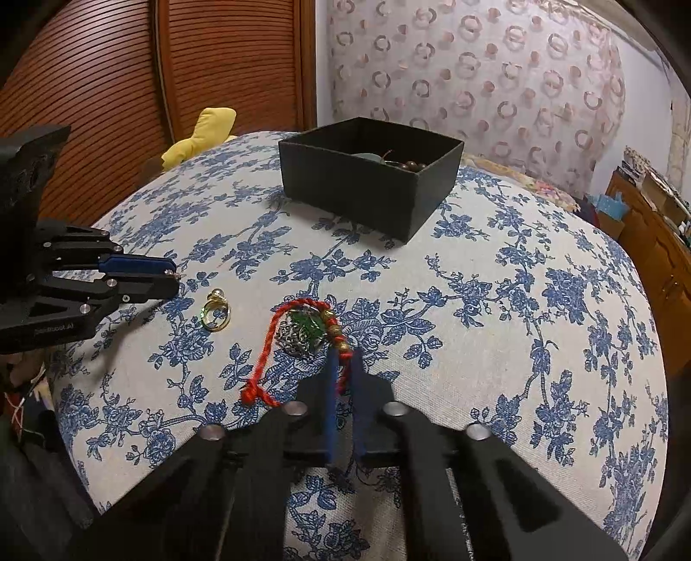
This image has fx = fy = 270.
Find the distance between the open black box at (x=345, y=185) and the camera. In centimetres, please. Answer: 19.0cm
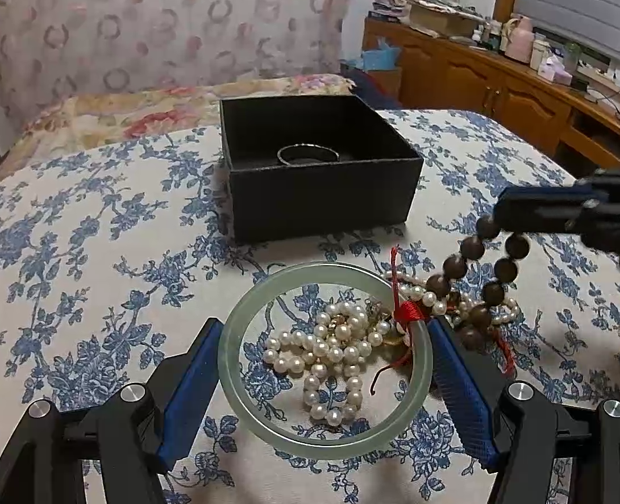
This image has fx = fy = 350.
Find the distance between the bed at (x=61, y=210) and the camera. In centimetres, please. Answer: 24.7cm
